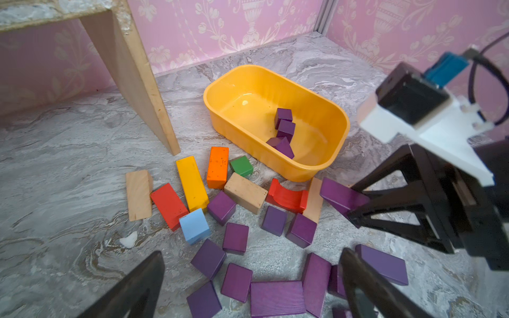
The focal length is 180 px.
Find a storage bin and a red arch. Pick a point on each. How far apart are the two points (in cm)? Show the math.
Storage bin: pixel (220, 91), depth ≈ 34.8 cm
Red arch: pixel (286, 195), depth ≈ 28.1 cm
Gap in the image plane ≈ 21.1 cm
Depth gap = 34.8 - 28.1 = 6.7 cm
Total distance = √(gap in the image plane² + depth gap²) = √(21.1² + 6.7²) = 22.1 cm
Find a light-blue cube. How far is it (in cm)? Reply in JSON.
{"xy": [193, 225], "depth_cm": 22.8}
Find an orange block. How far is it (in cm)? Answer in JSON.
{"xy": [217, 171], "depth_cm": 27.3}
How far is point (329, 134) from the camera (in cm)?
35.1
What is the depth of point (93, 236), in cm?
23.6
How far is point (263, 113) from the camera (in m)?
0.388
